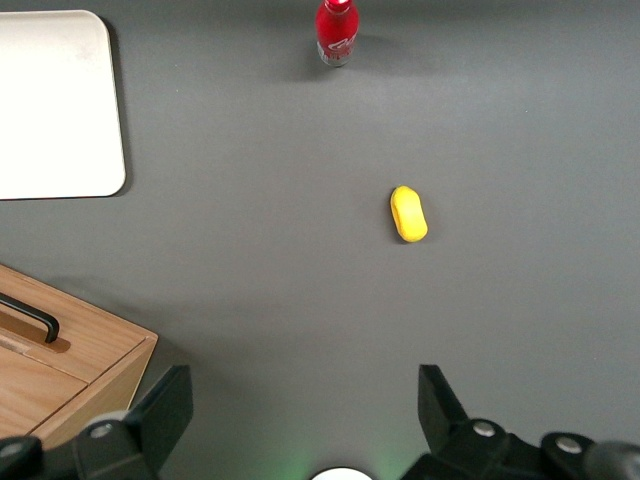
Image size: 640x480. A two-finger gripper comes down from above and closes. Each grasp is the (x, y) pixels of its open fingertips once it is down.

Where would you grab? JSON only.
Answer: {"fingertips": [[386, 218], [424, 208]]}

